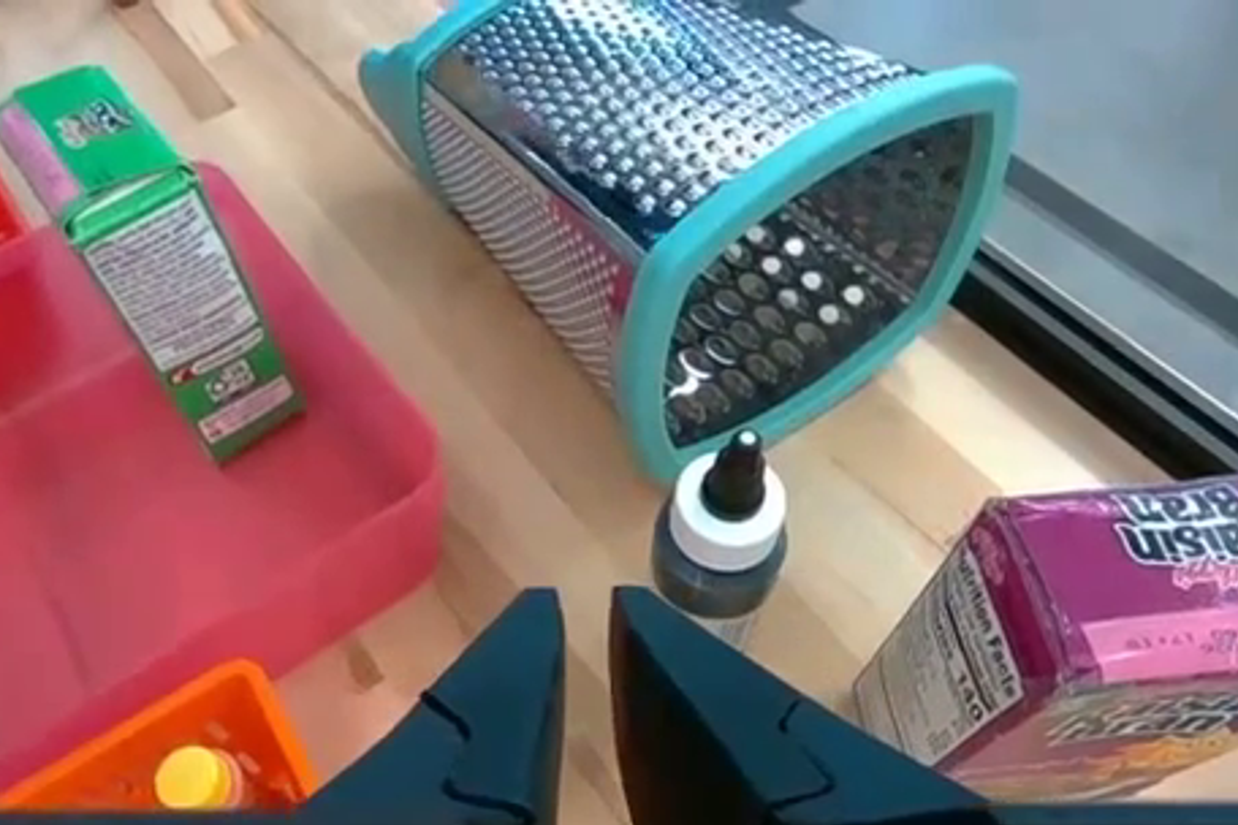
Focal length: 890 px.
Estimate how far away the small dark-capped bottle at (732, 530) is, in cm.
23.1
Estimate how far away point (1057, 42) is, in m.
1.846
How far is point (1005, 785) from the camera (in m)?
0.231
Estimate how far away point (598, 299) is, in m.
0.276
